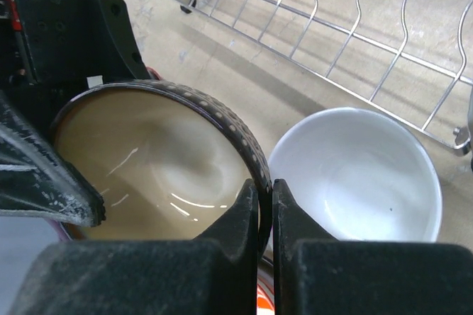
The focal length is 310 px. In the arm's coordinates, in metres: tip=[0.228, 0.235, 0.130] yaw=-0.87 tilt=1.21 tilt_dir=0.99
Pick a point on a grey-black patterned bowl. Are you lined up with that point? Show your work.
Grey-black patterned bowl: at (189, 98)
Where the gripper would land if lowered straight down: (356, 197)
Offset right in the image ≈ -0.005 m
Offset up in the image ≈ 0.032 m
Image right, in the arm's axes = (cos(yaw), sin(yaw)) = (cos(-0.87), sin(-0.87)) = (0.645, -0.764)
Image up, in the arm's axes = (-sin(yaw), cos(yaw)) = (0.764, 0.645)
Move = offset right * image right + offset up * image up = -0.005 * (0.645, -0.764) + 0.032 * (0.764, 0.645) = (0.021, 0.024) m
New position = tip + move = (0.228, 0.235) + (0.021, 0.024) = (0.249, 0.259) m
Length of the move = sqrt(0.021^2 + 0.024^2) = 0.032 m
Lined up (within 0.02 m)? 0.032 >= 0.02, so no
